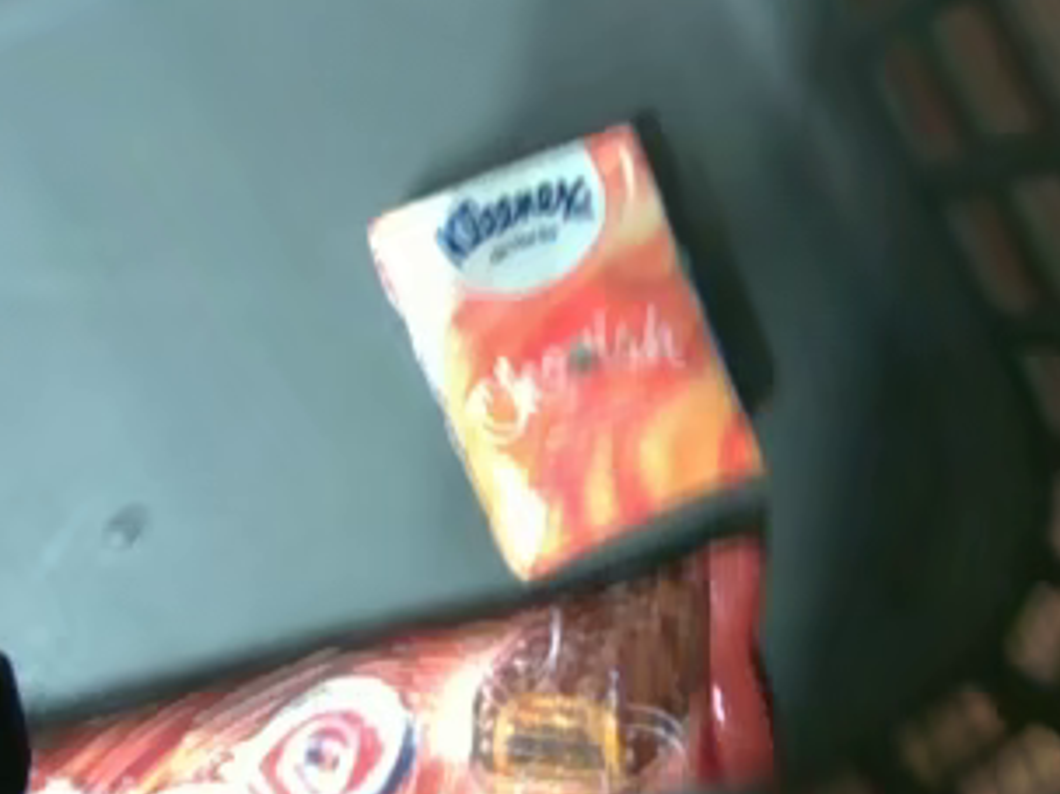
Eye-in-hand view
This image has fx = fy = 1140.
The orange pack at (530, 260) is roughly 5 centimeters across.
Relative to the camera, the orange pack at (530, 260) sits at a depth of 21 centimeters.
